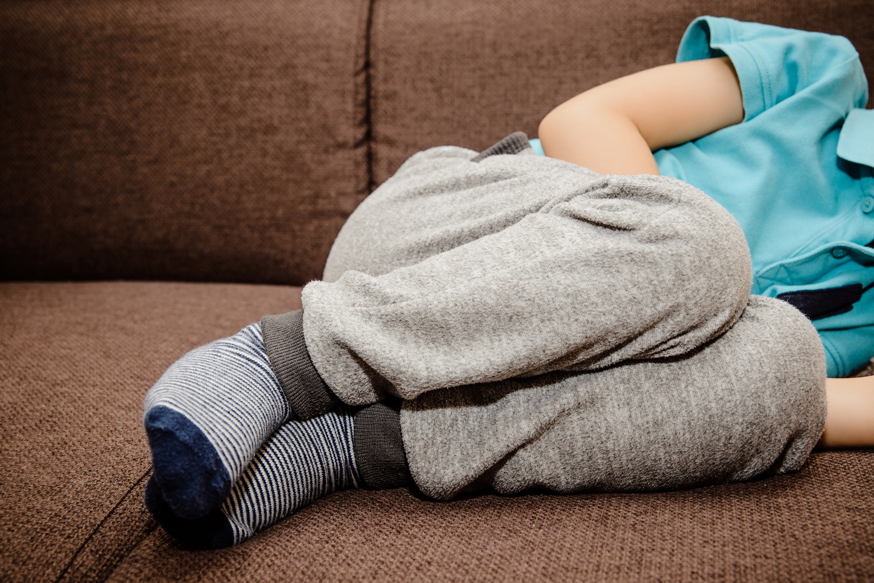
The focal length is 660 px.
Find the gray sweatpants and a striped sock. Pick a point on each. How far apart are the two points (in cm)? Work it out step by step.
Gray sweatpants: pixel (561, 331), depth ≈ 29.0 cm
Striped sock: pixel (272, 482), depth ≈ 31.1 cm
Gap in the image plane ≈ 15.2 cm
Depth gap = 31.1 - 29.0 = 2.1 cm
Straight-line distance = sqrt(gap in the image plane^2 + depth gap^2) = sqrt(15.2^2 + 2.1^2) = 15.3 cm
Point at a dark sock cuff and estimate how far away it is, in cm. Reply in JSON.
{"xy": [295, 365], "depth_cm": 31.3}
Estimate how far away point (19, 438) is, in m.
0.35
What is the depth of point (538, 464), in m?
0.32
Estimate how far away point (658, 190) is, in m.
0.31
